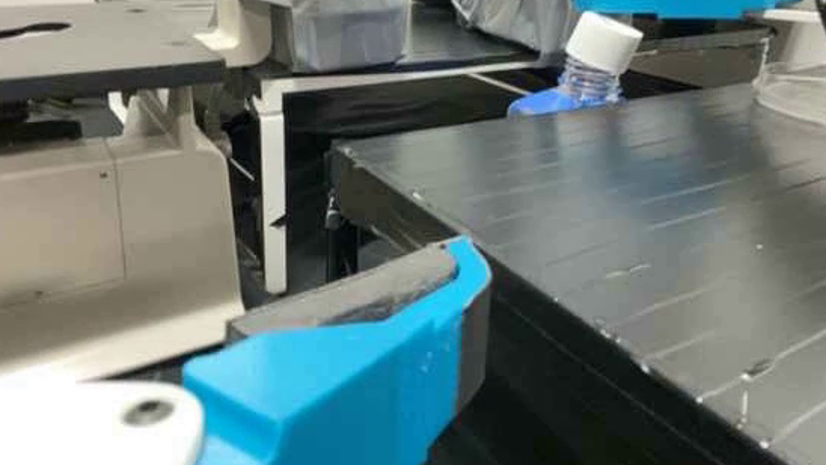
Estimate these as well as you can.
Query: Can you tell whether the white cap at column 605, row 43 is broader than 47 millimetres? Reply YES or NO.
Result: NO
